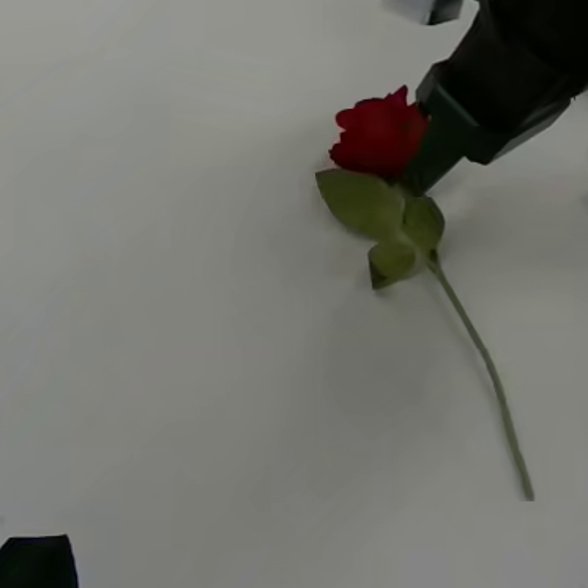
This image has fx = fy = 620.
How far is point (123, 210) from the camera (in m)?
0.42
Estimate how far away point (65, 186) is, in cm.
42.0
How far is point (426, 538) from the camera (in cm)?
38.0
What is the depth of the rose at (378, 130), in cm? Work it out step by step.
Real size ≈ 5.7 cm
Opposite edges: (369, 173), (387, 95)
Size in the image = √((387 − 369)² + (173 − 95)²) = 80 px
Distance = focal length × real size ÷ size in the image = 620 × 5.7 ÷ 80 = 44.2 cm
